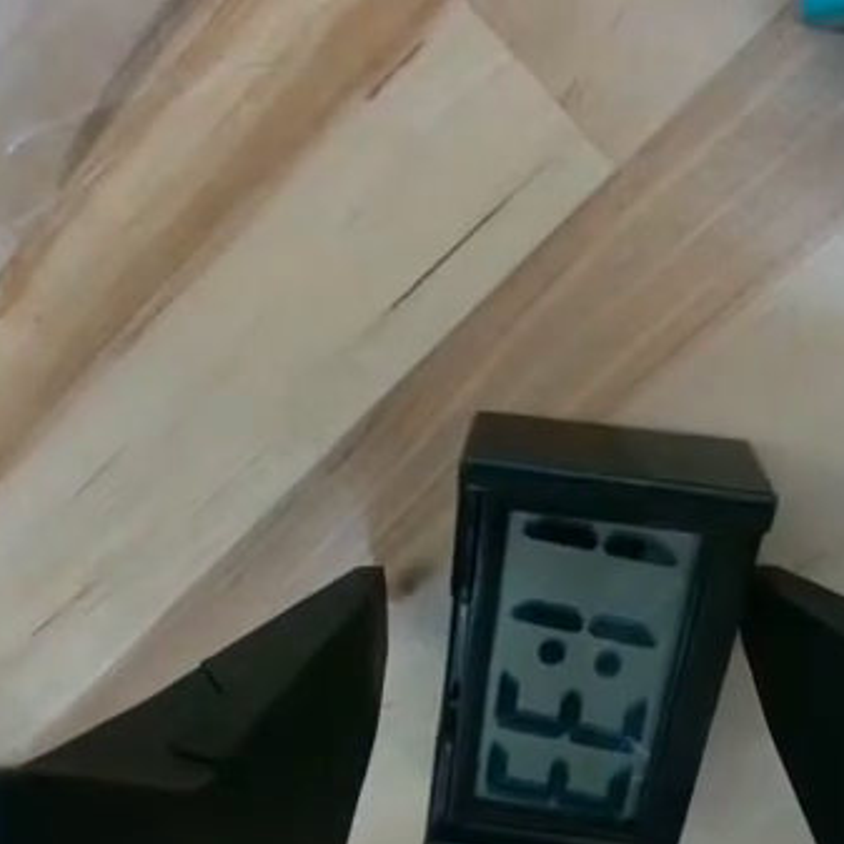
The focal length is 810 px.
jaw tip to the small black clock seen at 599,652 distance	0.8 inches
